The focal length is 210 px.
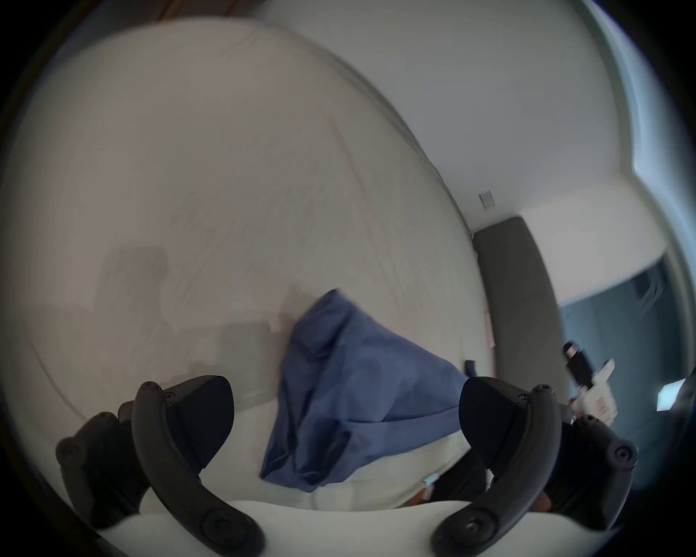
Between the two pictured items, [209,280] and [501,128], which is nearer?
[209,280]

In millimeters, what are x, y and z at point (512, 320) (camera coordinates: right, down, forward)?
(1056, 266, 1038)

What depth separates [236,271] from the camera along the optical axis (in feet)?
0.43

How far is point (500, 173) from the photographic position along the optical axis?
1091mm

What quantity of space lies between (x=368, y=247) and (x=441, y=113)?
1.24 m

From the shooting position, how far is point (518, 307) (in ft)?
3.41

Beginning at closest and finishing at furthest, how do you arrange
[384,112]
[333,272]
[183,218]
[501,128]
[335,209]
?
1. [183,218]
2. [333,272]
3. [335,209]
4. [384,112]
5. [501,128]

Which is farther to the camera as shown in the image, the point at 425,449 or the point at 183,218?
the point at 425,449

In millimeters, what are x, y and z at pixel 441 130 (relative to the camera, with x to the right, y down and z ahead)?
(571, -917, 971)

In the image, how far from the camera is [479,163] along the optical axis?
3.558 feet

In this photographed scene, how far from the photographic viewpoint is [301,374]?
0.455 feet

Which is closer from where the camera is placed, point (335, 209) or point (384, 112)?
point (335, 209)

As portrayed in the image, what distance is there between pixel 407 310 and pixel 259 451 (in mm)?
254

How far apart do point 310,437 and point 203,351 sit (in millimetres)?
97

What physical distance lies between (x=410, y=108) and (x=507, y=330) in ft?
4.86

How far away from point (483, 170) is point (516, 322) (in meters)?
1.05

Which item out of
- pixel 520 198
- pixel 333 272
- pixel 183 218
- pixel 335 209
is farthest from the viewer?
pixel 520 198

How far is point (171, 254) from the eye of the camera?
9.8cm

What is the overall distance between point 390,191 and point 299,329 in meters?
0.34

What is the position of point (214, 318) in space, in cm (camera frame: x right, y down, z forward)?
(-8.5, 2.5, 11.1)

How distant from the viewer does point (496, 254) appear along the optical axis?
4.357 ft

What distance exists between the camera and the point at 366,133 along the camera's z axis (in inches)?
16.52

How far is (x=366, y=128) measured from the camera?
0.43m
